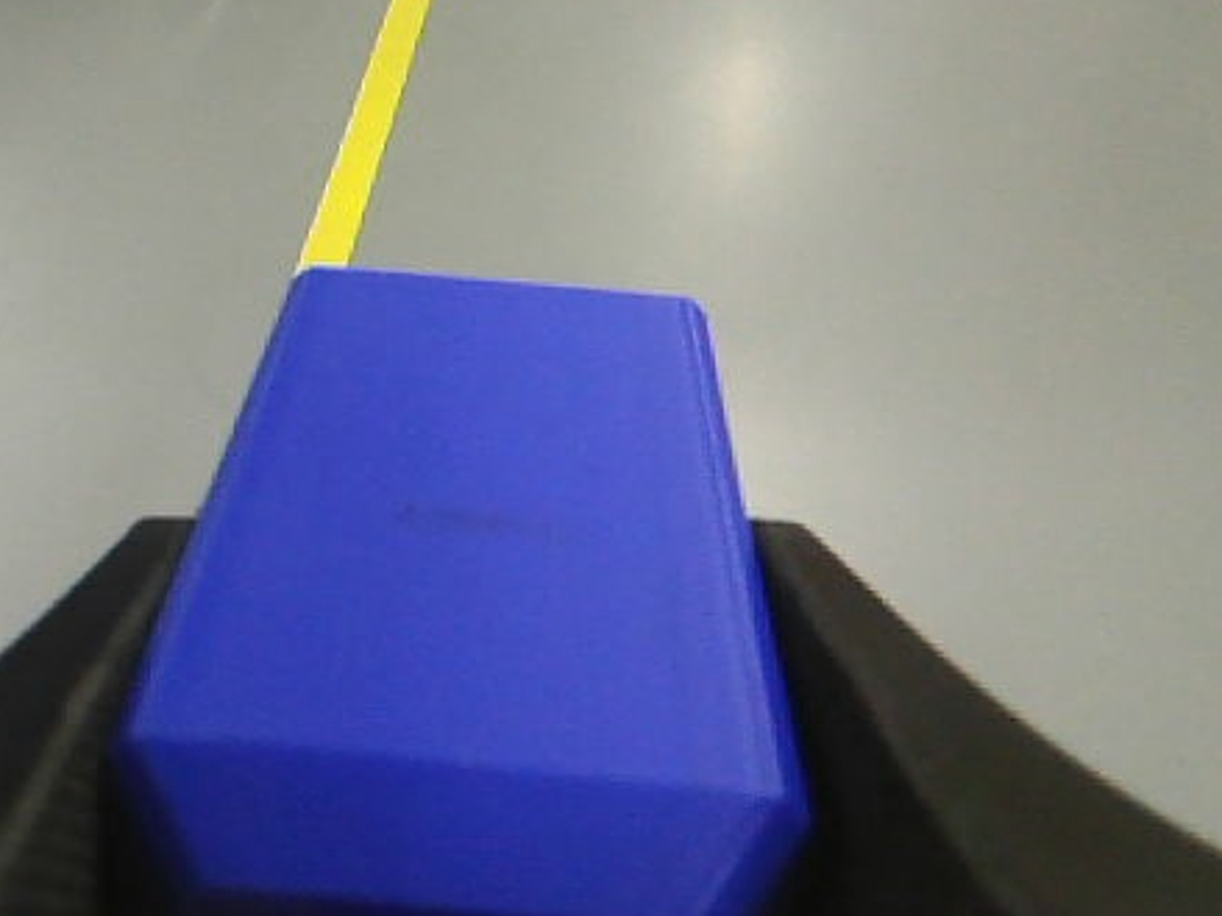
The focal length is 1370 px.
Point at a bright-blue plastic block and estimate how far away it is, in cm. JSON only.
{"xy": [460, 725], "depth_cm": 9.1}
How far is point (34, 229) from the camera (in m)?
1.621
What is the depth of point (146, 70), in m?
1.857
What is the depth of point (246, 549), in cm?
11.0
